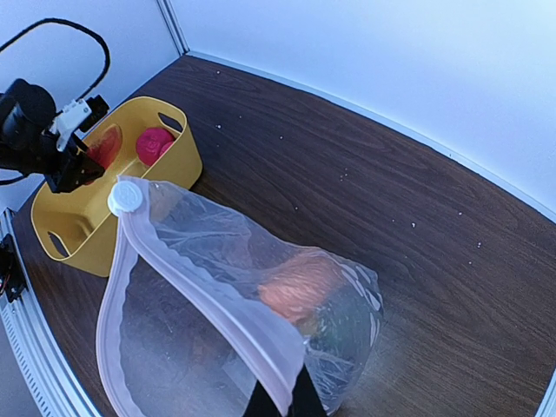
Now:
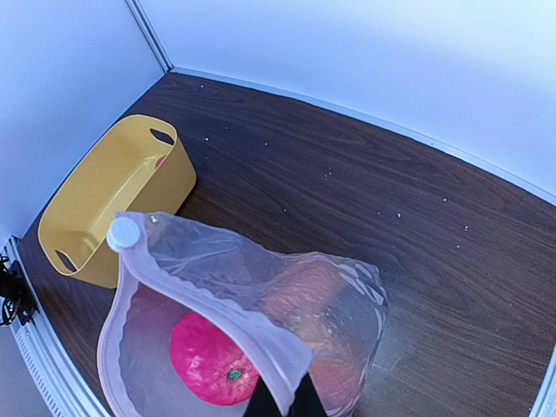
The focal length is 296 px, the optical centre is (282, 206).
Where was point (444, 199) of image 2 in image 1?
[459, 213]
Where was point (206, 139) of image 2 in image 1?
[218, 126]
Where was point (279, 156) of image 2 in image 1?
[294, 152]
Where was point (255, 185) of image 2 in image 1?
[267, 179]
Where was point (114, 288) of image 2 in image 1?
[107, 274]
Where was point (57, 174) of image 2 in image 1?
hidden
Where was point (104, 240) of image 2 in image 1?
[101, 224]
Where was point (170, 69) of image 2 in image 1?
[186, 52]
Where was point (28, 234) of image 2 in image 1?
[22, 210]
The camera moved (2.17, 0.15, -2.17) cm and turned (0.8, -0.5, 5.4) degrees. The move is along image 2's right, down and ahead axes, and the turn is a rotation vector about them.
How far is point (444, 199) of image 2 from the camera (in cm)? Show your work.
Same point in image 1: (459, 213)
Lens distortion: too large to triangulate
Estimated depth ≈ 42.9 cm
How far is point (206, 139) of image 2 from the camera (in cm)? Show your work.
Same point in image 1: (218, 126)
Lens distortion: small
Corrected for the turn = (218, 126) rotated by (-0.8, 0.5, -5.4) degrees = (214, 137)
Parallax in x = 214 - 206 = 8 px, too small to triangulate
Estimated depth ≈ 60.1 cm
